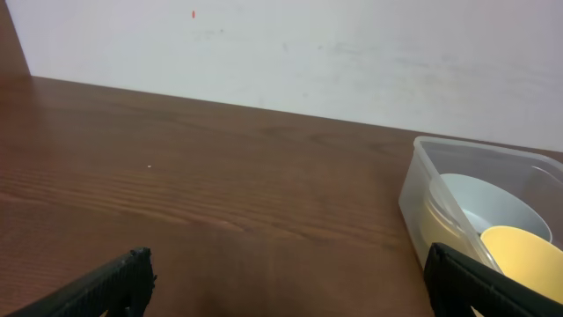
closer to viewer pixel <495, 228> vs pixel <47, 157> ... pixel <495, 228>
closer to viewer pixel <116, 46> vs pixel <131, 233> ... pixel <131, 233>
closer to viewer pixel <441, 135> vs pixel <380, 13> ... pixel <380, 13>
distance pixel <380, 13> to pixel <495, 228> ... 40.2 cm
